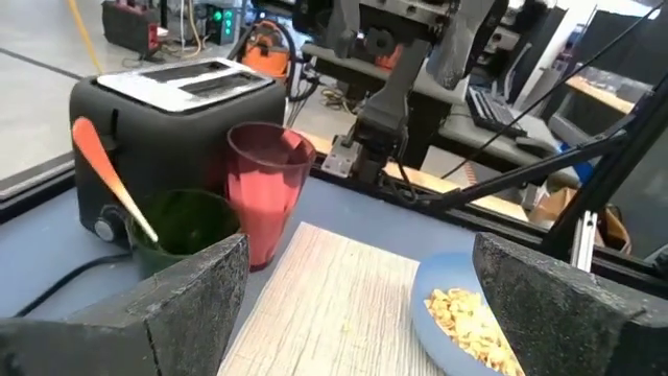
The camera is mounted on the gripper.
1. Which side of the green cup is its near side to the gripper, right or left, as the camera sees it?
right
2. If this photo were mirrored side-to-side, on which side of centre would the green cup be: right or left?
right
